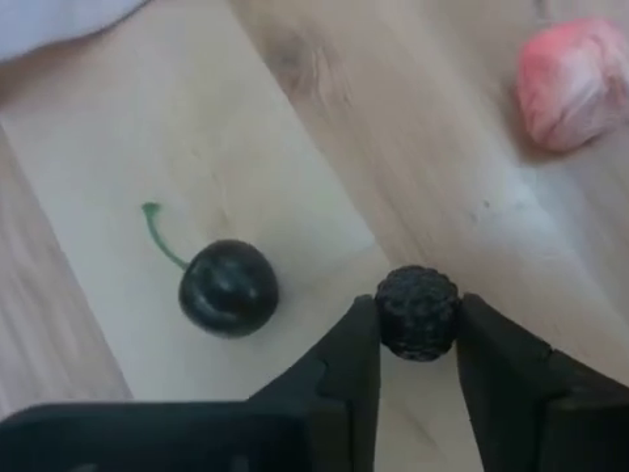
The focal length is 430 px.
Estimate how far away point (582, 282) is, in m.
0.112
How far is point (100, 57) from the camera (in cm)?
13.9
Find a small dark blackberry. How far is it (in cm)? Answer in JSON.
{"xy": [417, 296], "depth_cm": 10.1}
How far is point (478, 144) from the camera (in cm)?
12.0
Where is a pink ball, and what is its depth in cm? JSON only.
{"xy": [579, 79], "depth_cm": 9.6}
